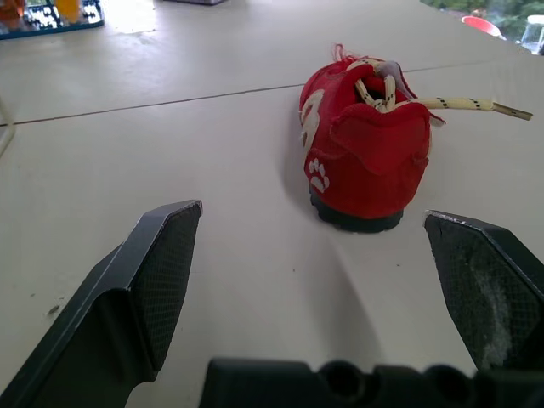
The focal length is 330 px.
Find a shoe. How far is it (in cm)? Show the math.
Pixel: (365, 123)
Edges: (367, 231), (417, 99)
Span in pixels = √((417 - 367)² + (231 - 99)²) = 141 px
Real span ≈ 6.1 cm
Depth = focal length × real span / span in pixels = 330 × 6.1 / 141 = 14.3 cm
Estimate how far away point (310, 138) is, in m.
0.163
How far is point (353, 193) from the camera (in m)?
0.149
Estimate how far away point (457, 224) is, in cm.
8.3
